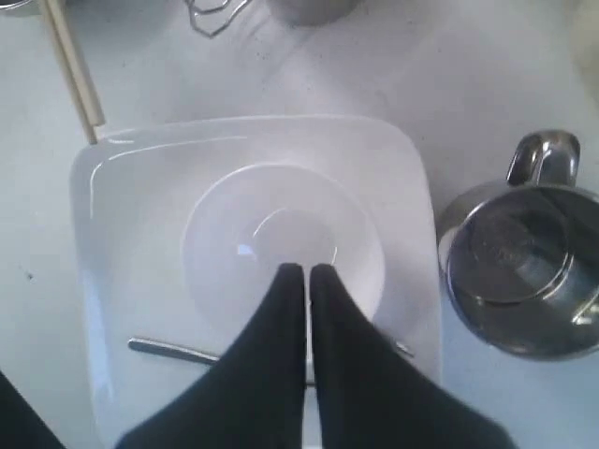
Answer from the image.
Seen from the camera, the surface at (x=501, y=140) lies at a depth of 28.2 cm.
Judging by eye, the surface at (x=530, y=363) is 28.1 cm from the camera.
From the viewpoint of this photo, the surface at (x=595, y=42) is 27.1 cm away.
The z-distance from the camera to the surface at (x=312, y=61) is 30.3 cm.
The image puts the surface at (x=504, y=384) at a depth of 28.4 cm.
